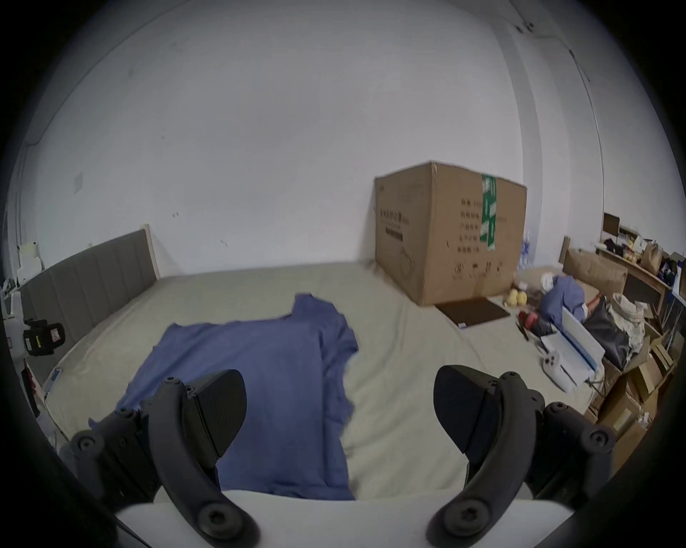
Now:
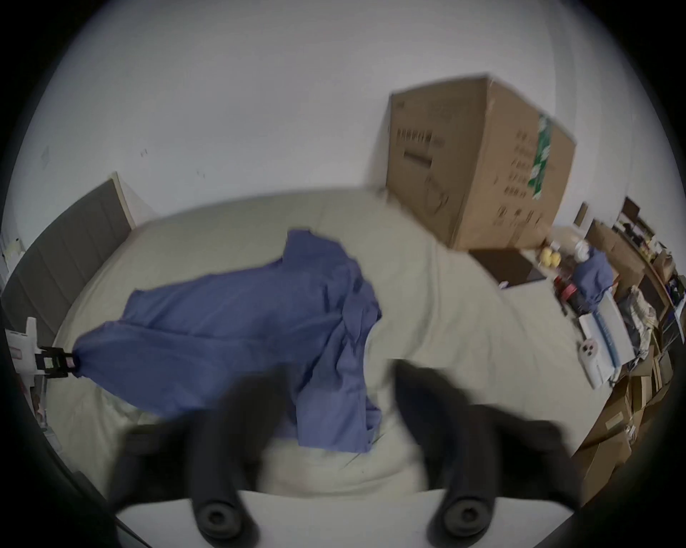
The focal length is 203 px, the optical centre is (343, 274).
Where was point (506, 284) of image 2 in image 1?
[464, 324]
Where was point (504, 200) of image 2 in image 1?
[459, 258]
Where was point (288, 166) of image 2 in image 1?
[295, 244]
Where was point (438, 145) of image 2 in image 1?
[406, 222]
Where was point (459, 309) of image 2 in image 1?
[417, 343]
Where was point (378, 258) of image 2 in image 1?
[360, 314]
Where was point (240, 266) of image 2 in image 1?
[259, 317]
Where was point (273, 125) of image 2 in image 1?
[285, 209]
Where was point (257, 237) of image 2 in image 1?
[272, 298]
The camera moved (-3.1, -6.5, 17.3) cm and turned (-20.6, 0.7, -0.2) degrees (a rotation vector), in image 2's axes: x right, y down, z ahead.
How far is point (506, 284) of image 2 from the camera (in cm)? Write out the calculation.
Match in image 1: (464, 324)
Lens distortion: too large to triangulate
Estimated depth ≈ 35.1 cm
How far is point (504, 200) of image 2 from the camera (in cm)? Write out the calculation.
Match in image 1: (459, 258)
Lens distortion: too large to triangulate
Estimated depth ≈ 40.5 cm
